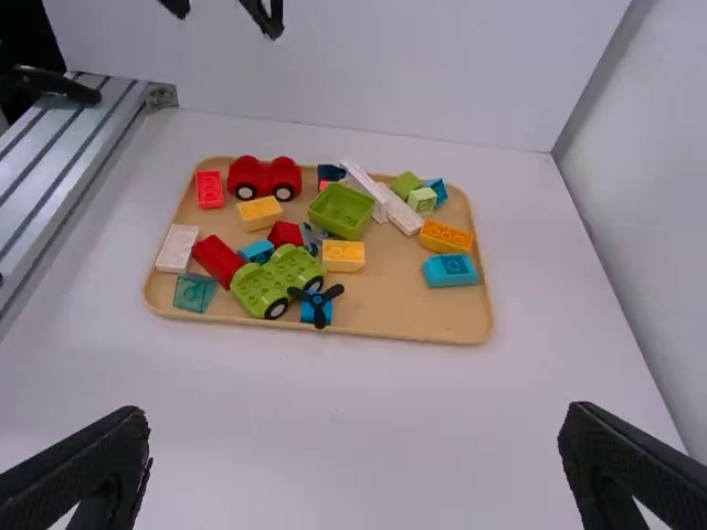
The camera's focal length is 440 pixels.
Query: What's the camera's distance to pixel x=83, y=78, in millimetres? Tell me briefly.
Result: Pixel x=83, y=78 appears at a camera distance of 641 mm.
Query: How far away from the viewer does pixel x=481, y=489 sit, in millimetres? Tell me briefly.
Result: Relative to the camera, pixel x=481, y=489 sits at a depth of 374 mm.
Query: If I'm looking through this camera, how far away is pixel x=357, y=446, in millimetres? Tell me briefly.
Result: The depth of pixel x=357, y=446 is 384 mm.
